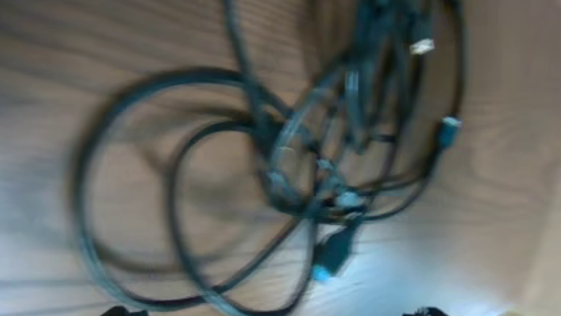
Seen from the camera, point (262,250) lies at a depth of 26.5 centimetres.
Between point (328,285) and point (258,181), the greater distance from the camera belongs to point (328,285).
Ranking point (480,295) and point (348,84) by depth, the farther comes out as point (480,295).
Seen from the camera, point (362,236) lies at a depth of 34.0 centimetres.
